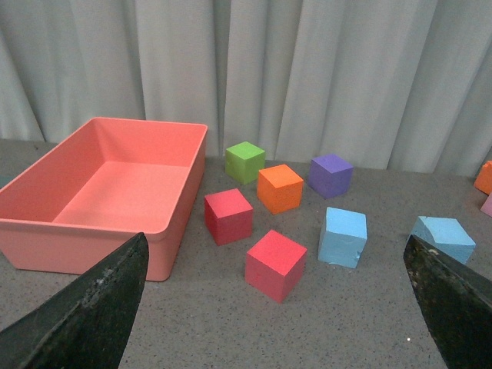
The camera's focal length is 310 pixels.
Q: What distance separates the block located at (275,260) from the camera?
A: 393 millimetres.
Q: Not the length, the width: how wide is the purple cube?
A: 80 millimetres.
Q: What's the 3D distance the purple cube located at (330,173) to the block located at (275,260)?
A: 256 millimetres.
Q: What's the depth to the purple cube?
A: 582 millimetres.
